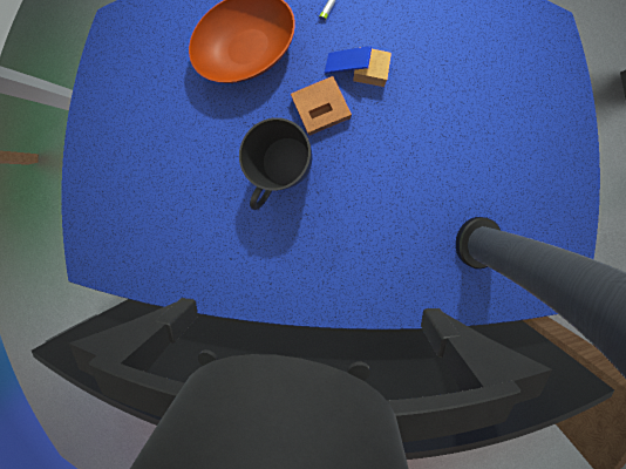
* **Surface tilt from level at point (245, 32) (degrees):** 3
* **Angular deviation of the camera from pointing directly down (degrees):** 10
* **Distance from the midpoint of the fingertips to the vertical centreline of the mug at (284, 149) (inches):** 5.2
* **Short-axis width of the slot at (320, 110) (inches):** 0.6
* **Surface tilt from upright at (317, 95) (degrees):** 90
